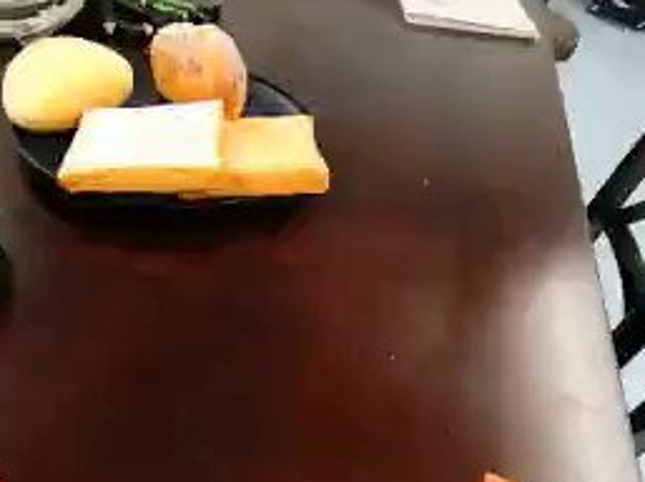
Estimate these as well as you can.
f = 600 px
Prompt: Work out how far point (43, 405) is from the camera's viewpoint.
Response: 27.5cm.

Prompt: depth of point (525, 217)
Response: 51.6cm.

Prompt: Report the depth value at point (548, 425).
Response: 33.5cm.

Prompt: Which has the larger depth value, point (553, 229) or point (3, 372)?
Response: Point (553, 229).

